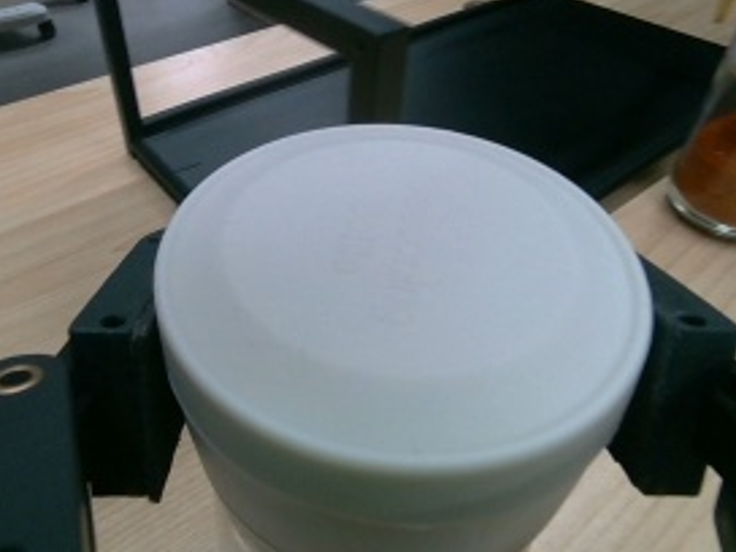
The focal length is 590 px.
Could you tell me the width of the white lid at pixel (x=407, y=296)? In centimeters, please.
6
